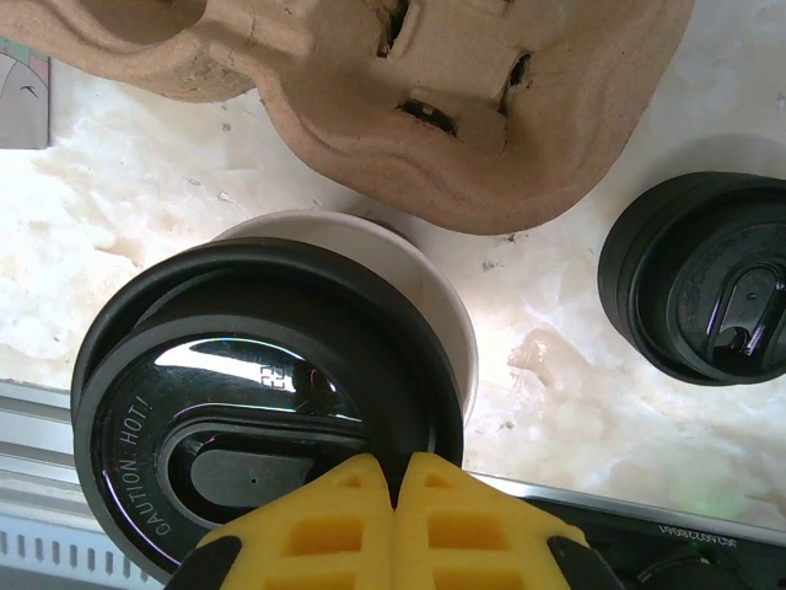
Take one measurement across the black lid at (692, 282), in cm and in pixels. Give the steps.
Actual span ~ 8.8 cm
Opposite edges: (692, 175), (692, 381)
Apparent span = 381 - 175 = 206 px
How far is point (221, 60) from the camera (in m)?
0.133
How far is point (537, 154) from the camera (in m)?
0.145
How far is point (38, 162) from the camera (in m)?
0.228
